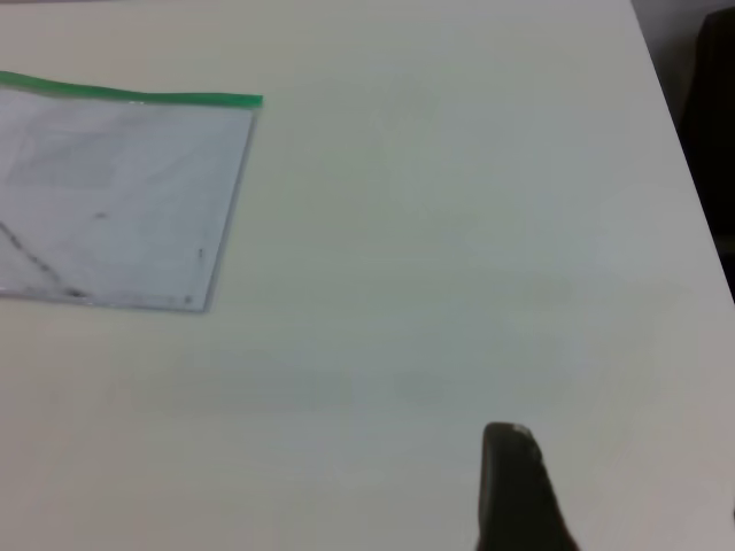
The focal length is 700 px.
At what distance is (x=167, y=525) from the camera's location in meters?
0.457

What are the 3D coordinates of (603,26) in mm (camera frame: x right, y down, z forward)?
(241, -254, 702)

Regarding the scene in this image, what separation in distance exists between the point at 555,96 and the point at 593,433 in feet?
1.066

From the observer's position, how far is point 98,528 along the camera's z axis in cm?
45.7

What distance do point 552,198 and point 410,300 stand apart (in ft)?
0.518

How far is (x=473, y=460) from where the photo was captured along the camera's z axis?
1.558 feet

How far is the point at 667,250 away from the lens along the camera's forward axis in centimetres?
56.1

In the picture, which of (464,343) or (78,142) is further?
(78,142)

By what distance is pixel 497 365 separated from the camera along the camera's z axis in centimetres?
51.2

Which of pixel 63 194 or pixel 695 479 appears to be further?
pixel 63 194

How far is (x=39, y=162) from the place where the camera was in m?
0.624

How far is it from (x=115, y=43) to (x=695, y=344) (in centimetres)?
59.8

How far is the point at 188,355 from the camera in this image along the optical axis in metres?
0.521

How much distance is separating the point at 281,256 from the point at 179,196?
11.1 cm

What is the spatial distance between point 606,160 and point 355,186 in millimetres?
220

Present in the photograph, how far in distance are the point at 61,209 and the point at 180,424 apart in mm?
230

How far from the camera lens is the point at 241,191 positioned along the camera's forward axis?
1.977 feet

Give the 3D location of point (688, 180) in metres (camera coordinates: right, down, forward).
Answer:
(0.277, -0.085, 0.598)

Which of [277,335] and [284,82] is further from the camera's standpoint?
[284,82]

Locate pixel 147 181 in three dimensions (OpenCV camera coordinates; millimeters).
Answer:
(-186, -87, 610)

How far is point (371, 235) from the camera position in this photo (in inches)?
22.63
